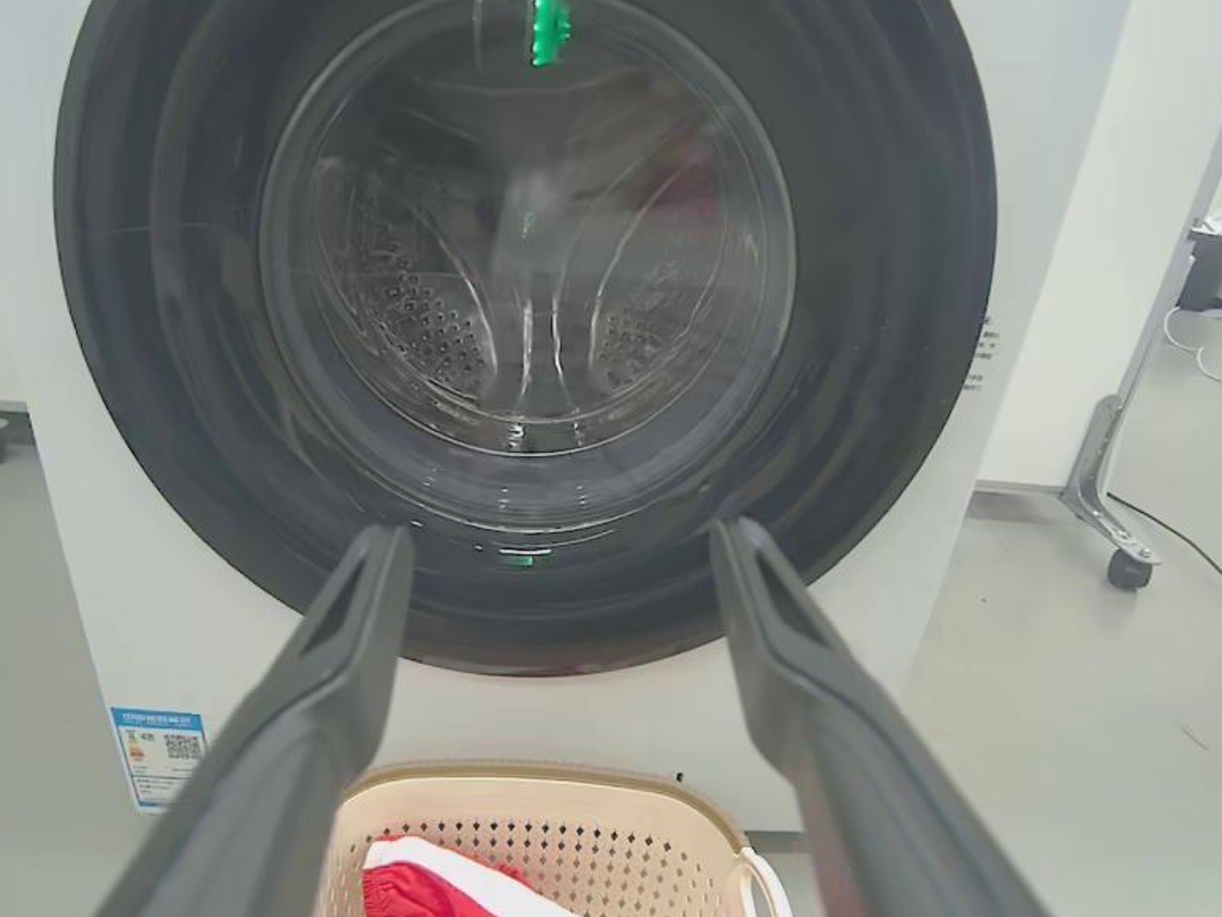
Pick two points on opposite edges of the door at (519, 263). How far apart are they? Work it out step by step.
Real span: about 41.7 cm
Edge pixels: (60, 263), (993, 263)
Span in the image = 993 - 60 = 933 px
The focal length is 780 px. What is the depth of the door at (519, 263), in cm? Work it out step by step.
Distance from the camera = focal length * real span / span in the image = 780 * 41.7 / 933 = 34.9 cm
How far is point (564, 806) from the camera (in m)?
0.489
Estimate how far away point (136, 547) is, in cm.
47.3
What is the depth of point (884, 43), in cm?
32.2
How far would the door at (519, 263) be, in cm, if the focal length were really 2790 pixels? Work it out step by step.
Distance from the camera = focal length * real span / span in the image = 2790 * 41.7 / 933 = 124.7 cm
